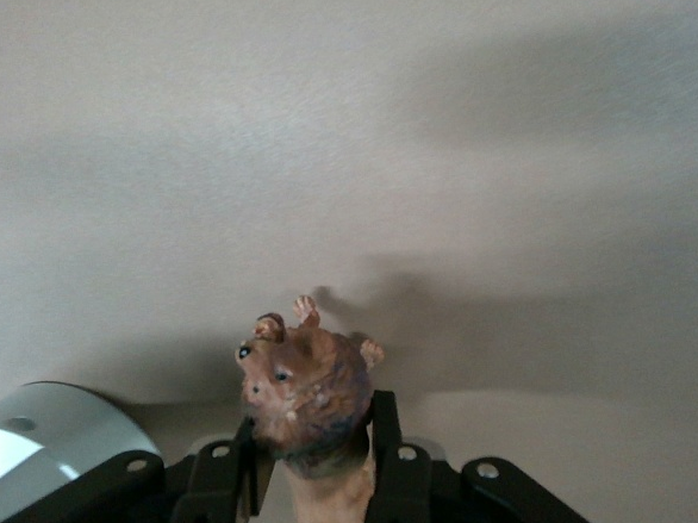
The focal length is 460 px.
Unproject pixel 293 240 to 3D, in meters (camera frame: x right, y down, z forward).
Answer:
(-0.022, -0.008, 0.182)

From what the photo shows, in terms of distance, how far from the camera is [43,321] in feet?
0.727

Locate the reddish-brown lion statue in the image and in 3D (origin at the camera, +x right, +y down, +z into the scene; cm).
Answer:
(309,377), at (-1.0, 2.9, 11.8)

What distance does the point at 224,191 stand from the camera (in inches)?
7.17

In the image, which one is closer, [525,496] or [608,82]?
[525,496]

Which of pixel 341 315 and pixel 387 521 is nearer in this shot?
pixel 387 521

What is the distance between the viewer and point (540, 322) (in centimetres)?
17.0

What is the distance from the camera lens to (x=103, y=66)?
0.584 ft

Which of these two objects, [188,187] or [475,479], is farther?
[188,187]

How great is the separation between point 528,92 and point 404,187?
0.051m

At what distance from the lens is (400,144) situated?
163mm

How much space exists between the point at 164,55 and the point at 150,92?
0.015 m

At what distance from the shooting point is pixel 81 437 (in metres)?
0.207

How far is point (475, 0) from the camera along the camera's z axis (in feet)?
0.475

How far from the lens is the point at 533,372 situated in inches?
6.92

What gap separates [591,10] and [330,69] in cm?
8.4

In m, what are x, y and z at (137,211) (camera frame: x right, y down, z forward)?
(-0.088, -0.021, 0.193)

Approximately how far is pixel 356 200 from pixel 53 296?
0.153 m
